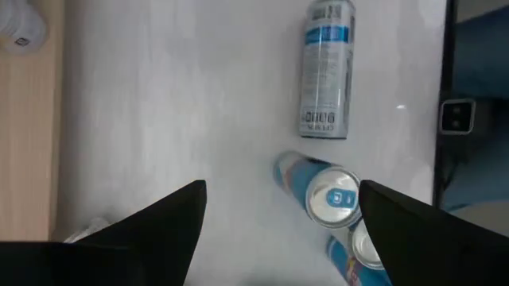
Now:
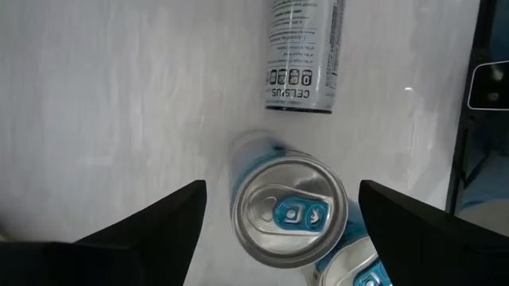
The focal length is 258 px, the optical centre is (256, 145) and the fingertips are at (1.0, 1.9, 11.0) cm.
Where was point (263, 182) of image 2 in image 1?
[320, 181]
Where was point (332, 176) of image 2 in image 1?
[357, 178]
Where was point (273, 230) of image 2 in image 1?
[327, 207]
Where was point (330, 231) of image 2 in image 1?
[357, 208]
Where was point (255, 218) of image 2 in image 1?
[317, 201]
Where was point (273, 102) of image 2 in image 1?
[307, 133]
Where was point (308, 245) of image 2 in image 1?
[346, 217]
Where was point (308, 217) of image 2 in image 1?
[345, 199]
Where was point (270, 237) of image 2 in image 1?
[325, 212]
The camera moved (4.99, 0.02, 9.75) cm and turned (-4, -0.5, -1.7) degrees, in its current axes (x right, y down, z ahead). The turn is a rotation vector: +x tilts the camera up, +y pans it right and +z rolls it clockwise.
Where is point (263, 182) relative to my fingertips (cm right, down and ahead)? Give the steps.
In image 1: (320, 181)
Lens distortion: small
With the camera's turn undone = (320, 181) rotated by (4, 0.5, 1.7) degrees = (321, 165)
Parallax in x = 321 - 263 = 58 px
Pixels from centre = 321 - 256 = 65 px
Depth = (focal length * move right - pixels from centre * move ahead) / parallax = (258 * 4.99 - 65 * 9.75) / 58 = (1287.42 - 633.75) / 58 = 653.67 / 58 = 11.3 cm
Right of the camera = (x - centre x) * depth / focal length = (263 - 256) * 11.3 / 258 = 0.3 cm
Down from the camera = (y - centre y) * depth / focal length = (182 - 145) * 11.3 / 258 = 1.6 cm
From the fingertips = (right, down, depth) - fingertips = (0.3, 1.6, 11.3) - (1.0, 1.9, 11.0) = (-0.7, -0.3, 0.3) cm
Is that point where the fingertips would close? yes
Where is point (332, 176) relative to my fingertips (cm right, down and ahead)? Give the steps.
In image 1: (357, 178)
Lens distortion: small
With the camera's turn undone = (357, 178) rotated by (4, 0.5, 1.7) degrees = (358, 163)
Parallax in x = 358 - 332 = 26 px
Pixels from centre = 358 - 256 = 102 px
Depth = (focal length * move right - pixels from centre * move ahead) / parallax = (258 * 4.99 - 102 * 9.75) / 26 = (1287.42 - 994.5) / 26 = 292.92 / 26 = 11.3 cm
Right of the camera = (x - centre x) * depth / focal length = (332 - 256) * 11.3 / 258 = 3.3 cm
Down from the camera = (y - centre y) * depth / focal length = (176 - 145) * 11.3 / 258 = 1.4 cm
From the fingertips = (right, down, depth) - fingertips = (3.3, 1.4, 11.3) - (1.0, 1.9, 11.0) = (2.3, -0.5, 0.3) cm
Is that point where the fingertips would close? maybe
